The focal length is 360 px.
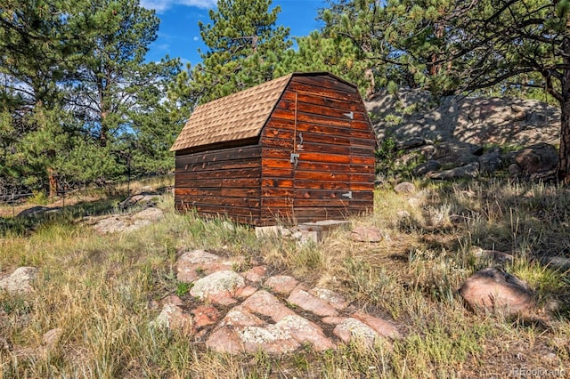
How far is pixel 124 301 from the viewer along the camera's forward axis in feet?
14.7

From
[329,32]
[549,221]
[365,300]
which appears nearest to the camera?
[365,300]

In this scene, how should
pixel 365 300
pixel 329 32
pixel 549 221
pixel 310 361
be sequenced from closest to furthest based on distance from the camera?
1. pixel 310 361
2. pixel 365 300
3. pixel 549 221
4. pixel 329 32

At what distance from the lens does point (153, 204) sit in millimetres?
14672

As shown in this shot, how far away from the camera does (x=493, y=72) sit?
841cm

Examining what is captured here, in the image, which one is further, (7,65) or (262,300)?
(7,65)

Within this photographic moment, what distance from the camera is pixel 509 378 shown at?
279cm

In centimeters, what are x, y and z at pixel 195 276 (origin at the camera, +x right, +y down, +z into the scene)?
(-141, 137, 560)

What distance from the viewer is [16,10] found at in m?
6.47

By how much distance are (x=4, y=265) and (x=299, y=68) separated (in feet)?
30.6

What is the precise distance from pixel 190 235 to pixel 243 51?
1261 cm

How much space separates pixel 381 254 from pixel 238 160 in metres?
4.20

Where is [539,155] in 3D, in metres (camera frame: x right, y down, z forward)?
(7.64, -1.03, 10.70)

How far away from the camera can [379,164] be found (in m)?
15.0

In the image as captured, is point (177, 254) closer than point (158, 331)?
No

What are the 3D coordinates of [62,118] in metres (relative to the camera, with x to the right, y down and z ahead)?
(-10.65, -3.39, 17.06)

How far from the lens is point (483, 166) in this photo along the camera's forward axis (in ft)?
38.9

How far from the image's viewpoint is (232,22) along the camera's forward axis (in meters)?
19.6

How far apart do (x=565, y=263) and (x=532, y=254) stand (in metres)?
0.70

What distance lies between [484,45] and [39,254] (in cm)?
1047

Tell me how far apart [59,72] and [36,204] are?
13985mm

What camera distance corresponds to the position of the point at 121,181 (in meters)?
23.6
